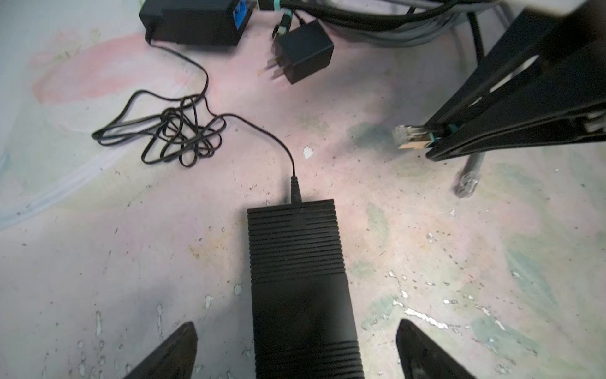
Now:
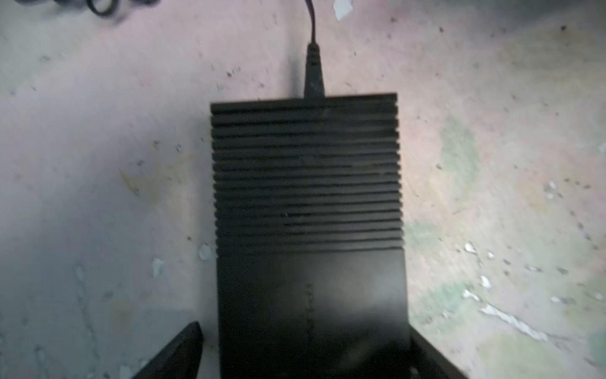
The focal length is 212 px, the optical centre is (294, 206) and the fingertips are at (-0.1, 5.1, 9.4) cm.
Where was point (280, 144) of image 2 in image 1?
[281, 226]
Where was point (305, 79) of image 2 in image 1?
[291, 193]
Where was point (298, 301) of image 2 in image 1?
[294, 304]
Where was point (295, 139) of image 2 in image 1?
[288, 222]
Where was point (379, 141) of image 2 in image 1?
[328, 221]
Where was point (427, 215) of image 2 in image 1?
[365, 257]
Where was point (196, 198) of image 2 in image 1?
[233, 257]
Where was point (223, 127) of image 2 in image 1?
[253, 219]
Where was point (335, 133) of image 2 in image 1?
[307, 218]
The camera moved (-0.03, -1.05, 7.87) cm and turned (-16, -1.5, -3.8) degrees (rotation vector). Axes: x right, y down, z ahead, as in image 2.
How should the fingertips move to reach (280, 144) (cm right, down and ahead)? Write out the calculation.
Same point in image 1: (281, 226)
Lens distortion: small, but non-square pixels can throw off triangulation
Depth by eye ≈ 7.4 cm
Right of the camera ≈ -0.5 cm
Down from the camera ≈ -2.0 cm
From the fingertips = (right, down, depth) − fingertips = (-0.5, -2.0, 7.4) − (-0.1, 5.1, 9.4) = (-0.4, -7.1, -2.0) cm
If I closed now, would that point be between the fingertips? no
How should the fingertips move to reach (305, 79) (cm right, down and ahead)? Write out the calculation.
Same point in image 1: (291, 193)
Lens distortion: small, but non-square pixels can throw off triangulation
Depth by eye ≈ 8.5 cm
Right of the camera ≈ 0.4 cm
Down from the camera ≈ -4.8 cm
From the fingertips = (right, down, depth) − fingertips = (0.4, -4.8, 8.5) − (-0.1, 5.1, 9.4) = (0.5, -9.9, -0.9) cm
If I closed now, would that point be between the fingertips? no
